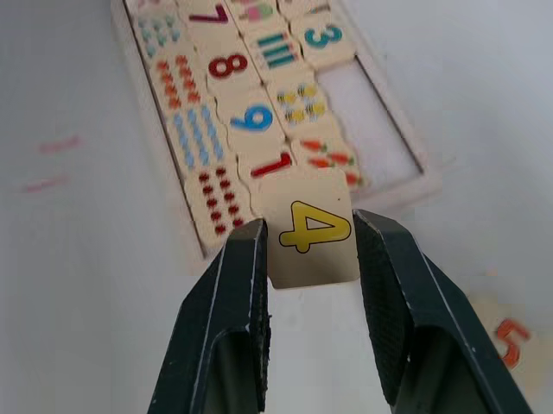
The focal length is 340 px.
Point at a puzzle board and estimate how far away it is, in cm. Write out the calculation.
Location: (275, 82)
Edges: (150, 137), (377, 68)
Apparent size = √((377 - 150)² + (137 - 68)²) = 237 px
Real size ≈ 12.7 cm
Distance from the camera = focal length × real size / apparent size = 340 × 12.7 / 237 = 18.2 cm
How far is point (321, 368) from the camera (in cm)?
14.0
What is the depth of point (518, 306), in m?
0.147
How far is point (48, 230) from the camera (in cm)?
16.1
